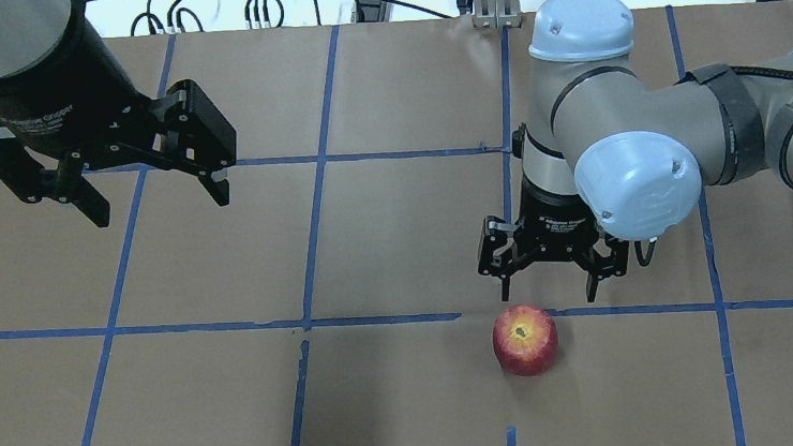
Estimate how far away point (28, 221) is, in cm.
98.5
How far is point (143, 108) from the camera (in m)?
0.466
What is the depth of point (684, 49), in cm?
103.1
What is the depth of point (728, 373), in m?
0.839
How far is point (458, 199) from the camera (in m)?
0.952
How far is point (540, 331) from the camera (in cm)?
80.0
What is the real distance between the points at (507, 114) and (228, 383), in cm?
49.6
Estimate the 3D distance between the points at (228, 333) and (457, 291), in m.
0.278
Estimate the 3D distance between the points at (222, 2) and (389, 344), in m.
0.733
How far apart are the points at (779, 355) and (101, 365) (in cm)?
78.7
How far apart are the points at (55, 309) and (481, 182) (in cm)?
55.0
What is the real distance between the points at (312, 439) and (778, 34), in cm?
82.5
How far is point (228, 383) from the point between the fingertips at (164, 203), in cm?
35.3
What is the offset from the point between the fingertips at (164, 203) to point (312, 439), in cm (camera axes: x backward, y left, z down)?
-27.6, -4.4, 21.7
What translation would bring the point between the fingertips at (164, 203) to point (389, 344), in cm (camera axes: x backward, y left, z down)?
-31.6, -12.4, 11.3
